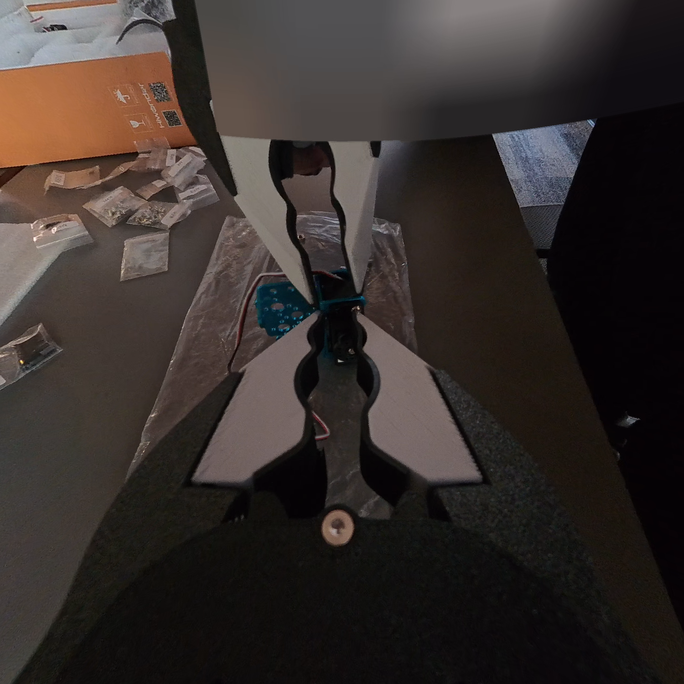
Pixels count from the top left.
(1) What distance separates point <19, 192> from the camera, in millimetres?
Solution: 328 mm
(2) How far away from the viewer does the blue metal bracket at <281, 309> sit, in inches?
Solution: 6.9 in
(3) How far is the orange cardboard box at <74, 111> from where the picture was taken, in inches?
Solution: 12.6 in
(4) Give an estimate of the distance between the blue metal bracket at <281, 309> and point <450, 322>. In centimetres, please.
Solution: 12.3 cm
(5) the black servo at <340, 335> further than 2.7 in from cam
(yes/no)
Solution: Yes
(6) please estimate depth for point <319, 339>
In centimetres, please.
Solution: 12.7 cm
